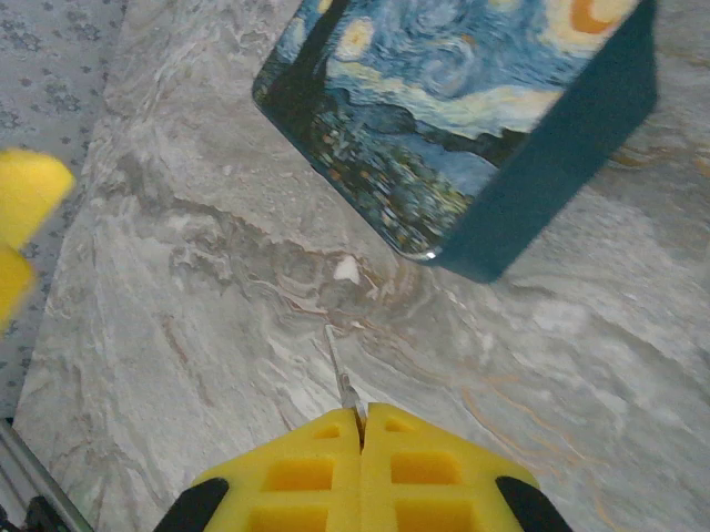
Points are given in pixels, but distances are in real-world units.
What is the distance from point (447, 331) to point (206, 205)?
0.268 metres

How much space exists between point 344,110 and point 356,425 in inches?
6.50

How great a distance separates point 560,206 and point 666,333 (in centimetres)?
7.1

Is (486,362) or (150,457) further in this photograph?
(150,457)

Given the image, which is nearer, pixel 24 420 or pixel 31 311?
pixel 24 420

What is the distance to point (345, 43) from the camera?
0.718 ft

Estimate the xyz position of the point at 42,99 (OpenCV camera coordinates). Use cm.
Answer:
(-45.6, -24.1, 62.1)

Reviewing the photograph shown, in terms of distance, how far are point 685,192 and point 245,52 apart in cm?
38.0

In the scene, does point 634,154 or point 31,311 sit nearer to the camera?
point 634,154

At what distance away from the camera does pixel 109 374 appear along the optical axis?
1.491 ft

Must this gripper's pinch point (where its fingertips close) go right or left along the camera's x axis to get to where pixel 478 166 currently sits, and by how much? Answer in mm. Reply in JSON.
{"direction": "right", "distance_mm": 44}

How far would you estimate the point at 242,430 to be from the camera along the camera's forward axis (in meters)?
0.318

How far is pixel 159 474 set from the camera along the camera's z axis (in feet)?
1.213

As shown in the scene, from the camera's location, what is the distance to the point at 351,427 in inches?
3.18

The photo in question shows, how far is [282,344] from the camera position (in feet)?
1.018

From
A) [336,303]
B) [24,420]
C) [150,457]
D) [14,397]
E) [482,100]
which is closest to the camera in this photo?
[482,100]

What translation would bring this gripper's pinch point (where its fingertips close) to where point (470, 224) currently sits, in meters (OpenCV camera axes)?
(0.043, -0.051, 0.073)

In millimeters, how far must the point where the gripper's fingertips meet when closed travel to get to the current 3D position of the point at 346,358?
181

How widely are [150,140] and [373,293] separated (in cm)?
37.7

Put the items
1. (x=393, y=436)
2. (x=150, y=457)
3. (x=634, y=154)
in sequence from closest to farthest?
(x=393, y=436) < (x=634, y=154) < (x=150, y=457)

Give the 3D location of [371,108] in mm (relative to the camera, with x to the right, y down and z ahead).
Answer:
(6, -72, 199)

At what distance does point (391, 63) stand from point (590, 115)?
0.288 feet

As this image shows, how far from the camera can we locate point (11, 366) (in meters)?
0.622

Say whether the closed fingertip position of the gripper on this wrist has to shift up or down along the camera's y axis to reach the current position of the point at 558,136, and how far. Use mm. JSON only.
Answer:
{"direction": "up", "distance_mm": 84}

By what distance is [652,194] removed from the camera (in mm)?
190

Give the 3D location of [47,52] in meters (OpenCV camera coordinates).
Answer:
(-0.447, -0.307, 0.618)

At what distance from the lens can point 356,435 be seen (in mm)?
78
